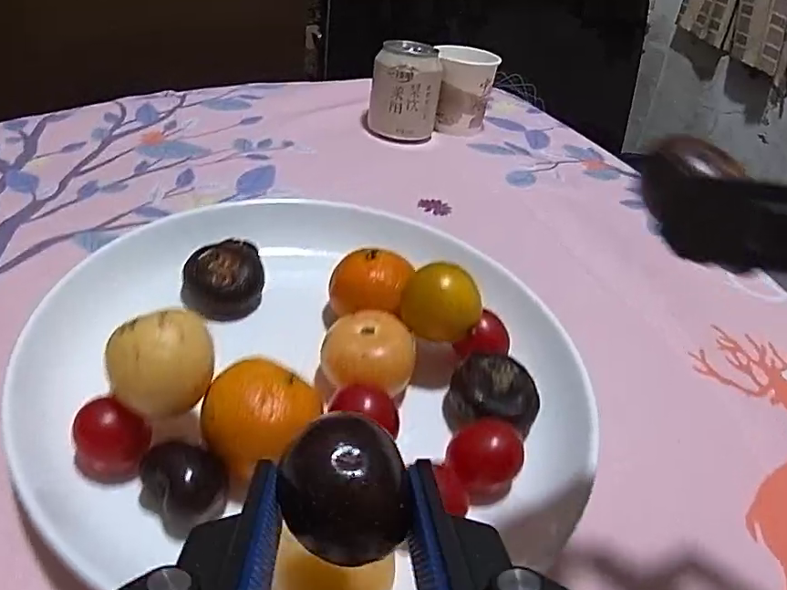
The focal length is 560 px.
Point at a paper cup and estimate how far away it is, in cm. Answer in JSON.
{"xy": [468, 70], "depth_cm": 48.7}
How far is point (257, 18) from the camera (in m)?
1.137
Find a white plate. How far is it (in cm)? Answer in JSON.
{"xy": [103, 535], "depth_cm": 17.6}
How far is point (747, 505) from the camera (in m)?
0.229
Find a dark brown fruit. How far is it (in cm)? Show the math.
Location: (488, 383)
Opposite edges: (447, 388), (539, 398)
Apparent span = sqrt((539 - 447)**2 + (398 - 388)**2) = 93 px
Real span ~ 4.2 cm
Depth = focal length * real span / apparent span = 560 * 4.2 / 93 = 25.3 cm
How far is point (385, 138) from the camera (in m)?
0.518
